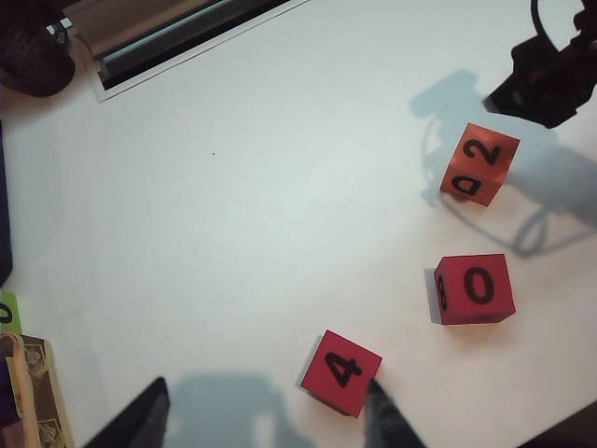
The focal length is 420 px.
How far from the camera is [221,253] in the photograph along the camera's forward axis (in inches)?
17.74

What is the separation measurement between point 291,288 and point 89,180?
283 millimetres

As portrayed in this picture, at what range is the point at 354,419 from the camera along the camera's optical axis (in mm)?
374

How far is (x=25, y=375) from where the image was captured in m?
0.384

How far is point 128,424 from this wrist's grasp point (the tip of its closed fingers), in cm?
2.9

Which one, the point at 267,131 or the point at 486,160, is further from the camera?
the point at 267,131

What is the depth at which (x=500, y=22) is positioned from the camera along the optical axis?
1.691 ft

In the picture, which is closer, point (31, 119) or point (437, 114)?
point (437, 114)

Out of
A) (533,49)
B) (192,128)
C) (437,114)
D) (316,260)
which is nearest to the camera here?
(533,49)

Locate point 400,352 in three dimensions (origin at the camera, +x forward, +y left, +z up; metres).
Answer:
(0.390, -0.086, -0.117)

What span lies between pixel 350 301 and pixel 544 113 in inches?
8.96

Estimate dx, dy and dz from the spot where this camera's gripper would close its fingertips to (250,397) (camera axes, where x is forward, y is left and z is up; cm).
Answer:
(29.8, 4.2, -12.1)

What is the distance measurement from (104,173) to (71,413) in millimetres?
263

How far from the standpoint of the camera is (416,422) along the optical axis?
1.202ft

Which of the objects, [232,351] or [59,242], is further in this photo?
[59,242]

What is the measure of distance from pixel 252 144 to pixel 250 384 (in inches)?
10.39

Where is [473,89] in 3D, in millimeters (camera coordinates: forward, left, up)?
(486, -191, 155)

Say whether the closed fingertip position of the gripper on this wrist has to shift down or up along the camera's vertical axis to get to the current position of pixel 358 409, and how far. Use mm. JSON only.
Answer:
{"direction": "down", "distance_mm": 106}

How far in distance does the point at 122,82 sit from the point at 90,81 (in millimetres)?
48

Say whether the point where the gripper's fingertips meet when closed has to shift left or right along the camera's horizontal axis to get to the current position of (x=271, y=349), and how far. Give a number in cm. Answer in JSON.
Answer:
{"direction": "left", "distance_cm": 2.4}

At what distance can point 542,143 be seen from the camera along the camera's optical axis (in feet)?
1.474

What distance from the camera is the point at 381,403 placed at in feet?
0.284

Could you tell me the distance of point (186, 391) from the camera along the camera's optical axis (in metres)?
0.402

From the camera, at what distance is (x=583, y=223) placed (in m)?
0.412

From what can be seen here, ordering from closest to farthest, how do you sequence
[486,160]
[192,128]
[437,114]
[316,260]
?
[486,160] < [316,260] < [437,114] < [192,128]

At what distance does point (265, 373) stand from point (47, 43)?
0.486 metres

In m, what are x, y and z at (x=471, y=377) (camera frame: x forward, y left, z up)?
(0.374, -0.145, -0.134)
